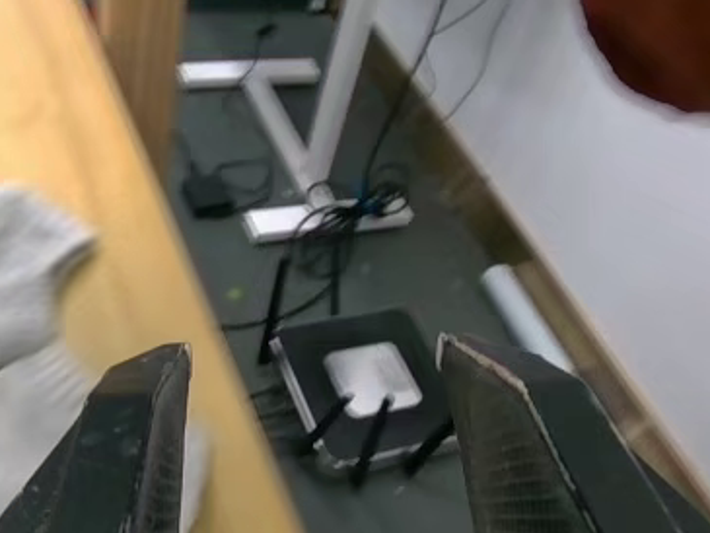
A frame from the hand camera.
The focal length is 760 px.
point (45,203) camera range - 314 mm
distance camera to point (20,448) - 238 mm
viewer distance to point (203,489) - 251 mm
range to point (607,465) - 71 mm
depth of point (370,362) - 1120 mm
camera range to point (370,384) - 1094 mm
